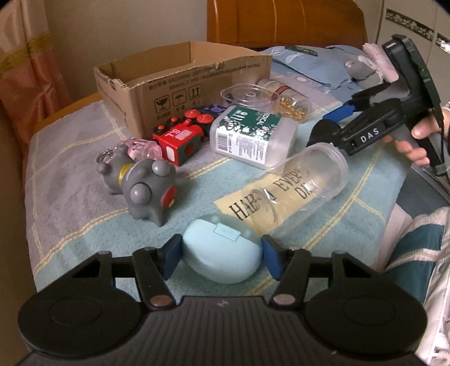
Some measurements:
[request] Rotate the picture 90 degrees anticlockwise: which edge, top or bottom, is the cardboard box at pixel x=149, y=87 now closer to?
A) top
B) bottom
[reply] B)
[request] Which side should I shove the grey toy animal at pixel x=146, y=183 from, left or right, so it slides out of the frame across the closer side edge?
A) right
B) left
[reply] A)
